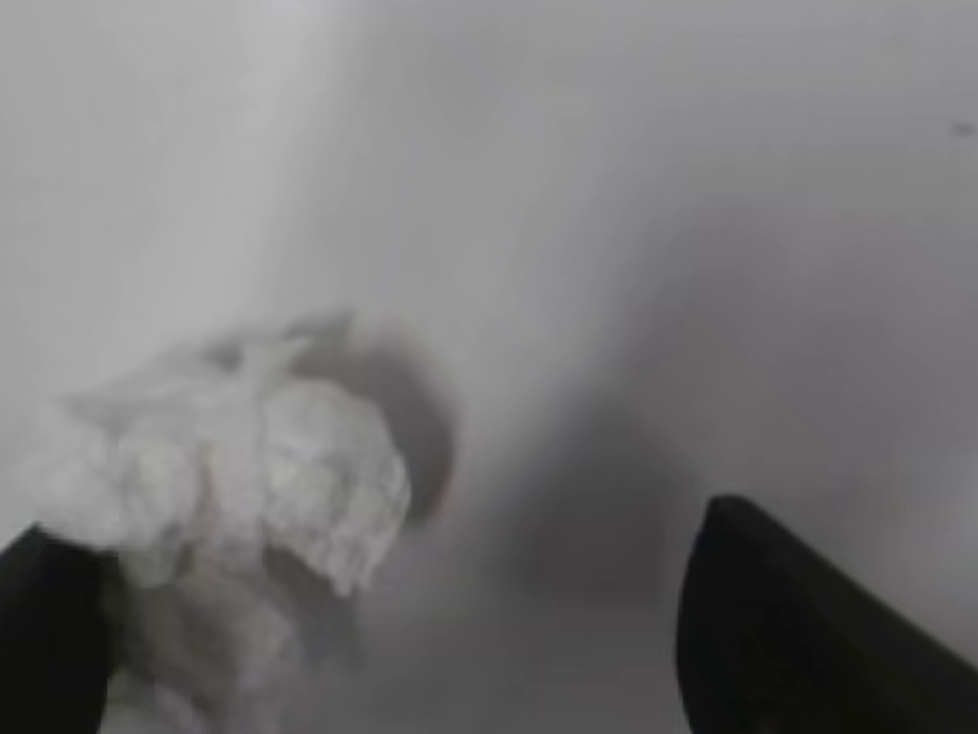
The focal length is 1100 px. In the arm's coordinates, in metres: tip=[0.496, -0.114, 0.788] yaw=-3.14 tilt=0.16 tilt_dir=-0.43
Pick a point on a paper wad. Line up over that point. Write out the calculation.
Paper wad: at (229, 502)
Spot straight below the gripper: (415, 527)
Error right in the picture ~ -0.018 m
Error up in the picture ~ 0.012 m
Picture right, in the arm's axes = (cos(yaw), sin(yaw)) = (cos(-3.14), sin(-3.14)) = (-1.000, -0.002)
Picture up, in the arm's axes = (-sin(yaw), cos(yaw)) = (0.002, -1.000)
Move = error right * picture right + error up * picture up = -0.018 * (-1.000, -0.002) + 0.012 * (0.002, -1.000) = (0.018, -0.012) m
Goal = tip + move = (0.496, -0.114) + (0.018, -0.012) = (0.514, -0.126) m
Distance to move = sqrt(0.018**2 + (-0.012)**2) = 0.022 m
Lined up already (within 0.02 m)? 0.022 >= 0.02, so no
